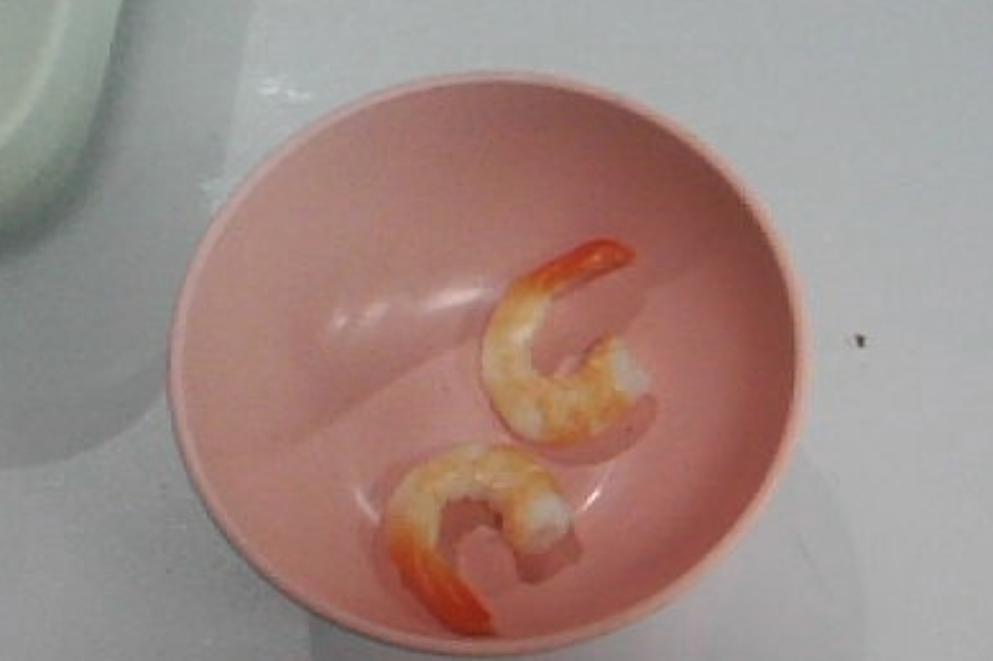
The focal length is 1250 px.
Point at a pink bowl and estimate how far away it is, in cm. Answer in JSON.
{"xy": [348, 276], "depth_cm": 30.6}
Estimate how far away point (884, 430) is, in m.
0.32
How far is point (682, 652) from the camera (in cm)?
30.7
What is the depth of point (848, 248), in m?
0.34
